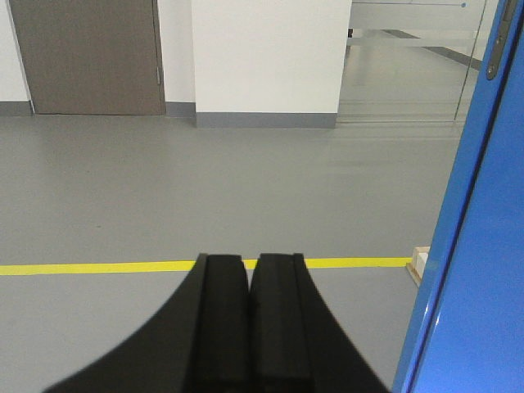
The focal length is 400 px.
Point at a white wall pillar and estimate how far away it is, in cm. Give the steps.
Pixel: (266, 57)
Endpoints: (194, 64), (343, 64)
Apparent size = 343 - 194 = 149 px
Physical size ≈ 96.1 cm
Depth = focal length * physical size / apparent size = 400 * 96.1 / 149 = 258.0 cm
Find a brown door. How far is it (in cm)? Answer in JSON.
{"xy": [86, 56], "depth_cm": 279.4}
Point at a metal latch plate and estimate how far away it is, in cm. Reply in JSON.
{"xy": [493, 60], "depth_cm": 46.8}
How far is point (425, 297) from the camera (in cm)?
65.9
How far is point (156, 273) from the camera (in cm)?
146.1
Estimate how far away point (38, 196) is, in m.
1.95
